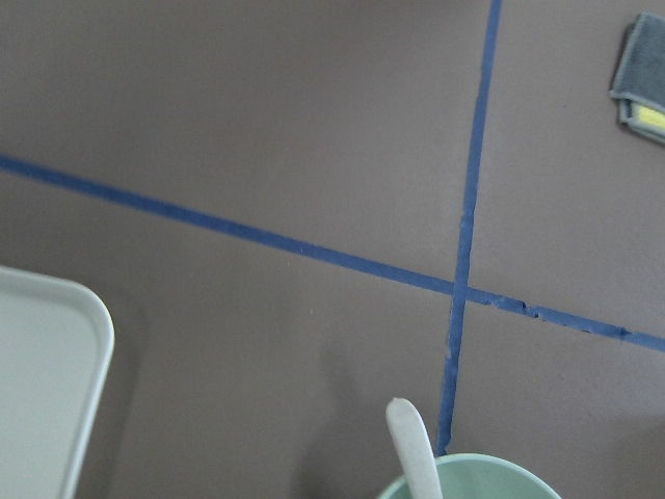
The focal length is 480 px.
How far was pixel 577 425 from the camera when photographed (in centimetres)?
31.9

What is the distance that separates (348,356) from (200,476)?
4.30 inches

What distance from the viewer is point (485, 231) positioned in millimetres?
351

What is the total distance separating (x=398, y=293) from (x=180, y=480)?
0.172 meters

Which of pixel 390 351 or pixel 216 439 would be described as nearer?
pixel 216 439

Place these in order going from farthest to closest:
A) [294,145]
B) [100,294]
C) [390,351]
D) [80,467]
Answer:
[294,145] → [390,351] → [100,294] → [80,467]

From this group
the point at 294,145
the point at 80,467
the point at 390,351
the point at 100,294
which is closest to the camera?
the point at 80,467

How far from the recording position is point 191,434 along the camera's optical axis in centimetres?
27.5

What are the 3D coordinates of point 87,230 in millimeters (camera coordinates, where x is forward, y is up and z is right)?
(298, 13, -151)

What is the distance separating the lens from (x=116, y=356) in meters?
0.278

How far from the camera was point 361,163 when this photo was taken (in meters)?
0.348

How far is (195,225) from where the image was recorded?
12.25 inches

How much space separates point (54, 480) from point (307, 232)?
0.654 feet

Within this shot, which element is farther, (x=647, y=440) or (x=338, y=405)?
(x=647, y=440)

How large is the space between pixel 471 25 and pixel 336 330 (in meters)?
0.286

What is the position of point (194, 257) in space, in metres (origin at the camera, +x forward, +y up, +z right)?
(0.305, -0.004, -0.087)

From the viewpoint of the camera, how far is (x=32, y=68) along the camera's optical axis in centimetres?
32.3

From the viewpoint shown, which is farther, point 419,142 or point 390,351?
point 419,142

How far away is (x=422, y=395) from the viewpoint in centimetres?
30.7

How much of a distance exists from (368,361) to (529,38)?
1.032ft

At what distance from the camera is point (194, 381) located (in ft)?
0.930

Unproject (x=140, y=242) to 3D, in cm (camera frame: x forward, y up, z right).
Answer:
(30.1, 0.6, -12.0)

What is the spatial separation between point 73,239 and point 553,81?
38.9 centimetres
